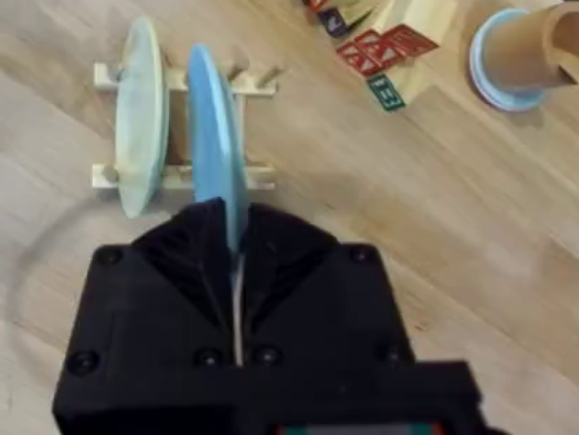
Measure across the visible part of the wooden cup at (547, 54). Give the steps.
Real size ≈ 5.6 cm
Endpoints: (534, 12), (557, 86)
Size in pixels = √((557 − 534)² + (86 − 12)²) = 77 px
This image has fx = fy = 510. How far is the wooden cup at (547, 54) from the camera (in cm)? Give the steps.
Distance = focal length × real size / size in pixels = 510 × 5.6 / 77 = 37.1 cm
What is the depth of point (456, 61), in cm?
41.1
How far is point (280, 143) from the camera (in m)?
0.379
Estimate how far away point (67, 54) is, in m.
0.347
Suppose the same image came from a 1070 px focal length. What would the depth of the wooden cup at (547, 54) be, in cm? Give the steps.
Distance = focal length × real size / size in pixels = 1070 × 5.6 / 77 = 77.8 cm
